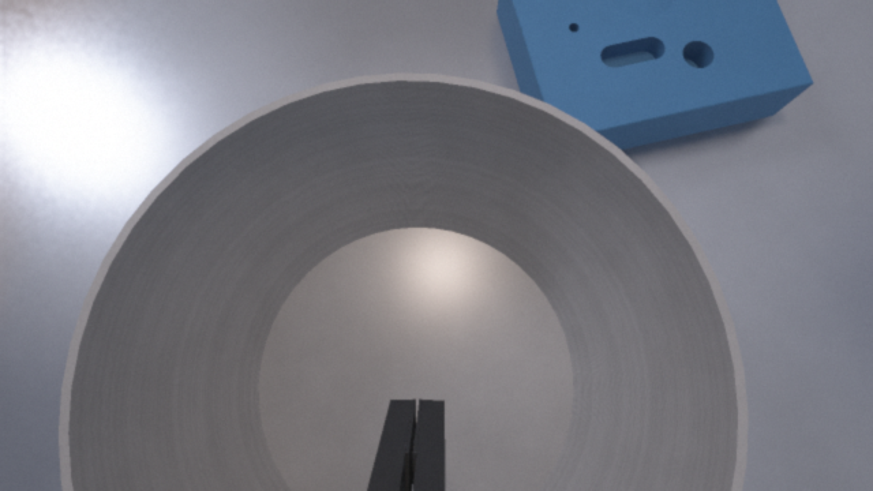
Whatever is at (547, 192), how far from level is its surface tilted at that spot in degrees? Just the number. 73
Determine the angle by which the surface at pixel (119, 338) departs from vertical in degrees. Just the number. 10
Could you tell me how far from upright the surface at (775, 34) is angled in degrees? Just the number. 90
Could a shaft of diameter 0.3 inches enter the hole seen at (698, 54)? yes
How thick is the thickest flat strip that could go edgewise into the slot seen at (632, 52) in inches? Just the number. 0.5
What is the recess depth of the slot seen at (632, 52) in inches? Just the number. 0.5
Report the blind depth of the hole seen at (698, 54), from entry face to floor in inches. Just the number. 0.6
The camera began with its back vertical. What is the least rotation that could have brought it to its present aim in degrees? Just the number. 76
